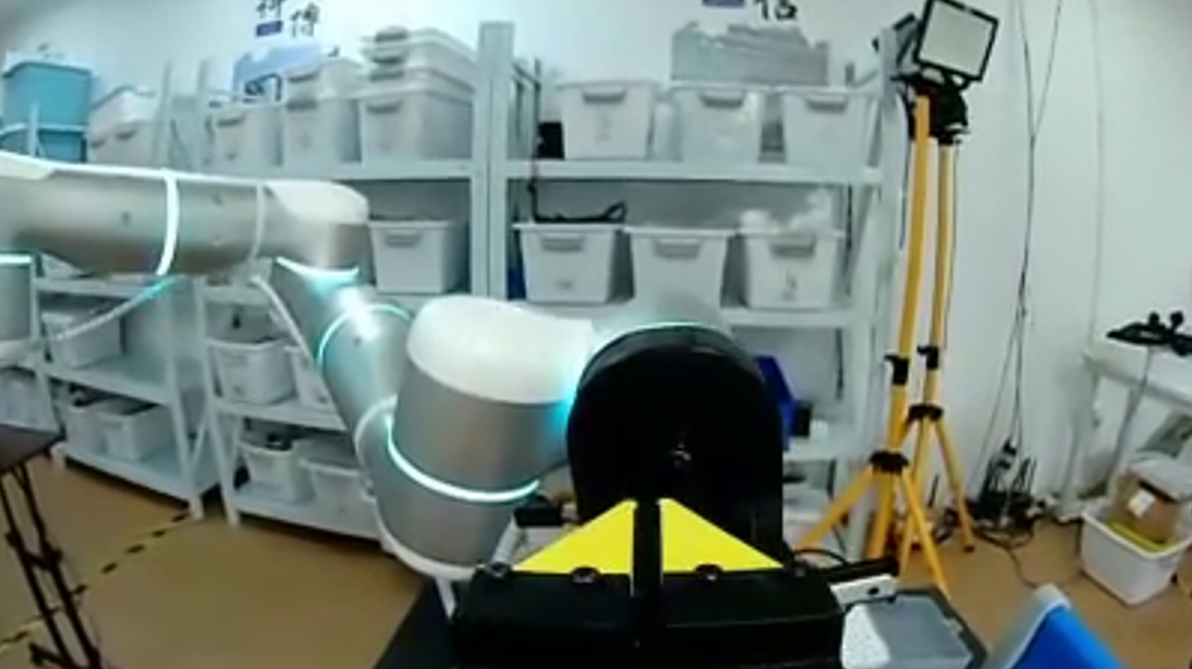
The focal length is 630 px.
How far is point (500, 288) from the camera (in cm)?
184.2
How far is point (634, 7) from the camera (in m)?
2.247
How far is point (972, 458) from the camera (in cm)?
238.2
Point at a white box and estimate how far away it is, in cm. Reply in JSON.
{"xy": [563, 255], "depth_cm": 176.8}
